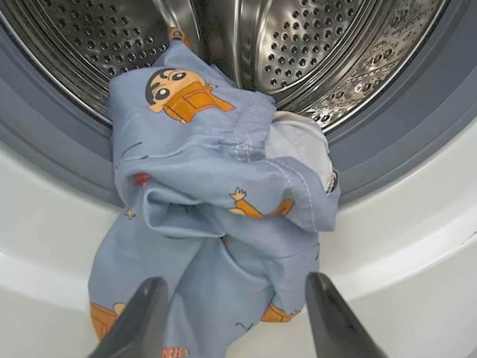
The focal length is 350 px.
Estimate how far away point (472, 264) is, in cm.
27.5
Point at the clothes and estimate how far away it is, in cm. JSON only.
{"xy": [211, 209], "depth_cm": 17.1}
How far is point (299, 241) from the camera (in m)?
0.18
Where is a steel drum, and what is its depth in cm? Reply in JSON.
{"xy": [233, 12], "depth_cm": 45.6}
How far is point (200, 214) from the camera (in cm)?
17.4
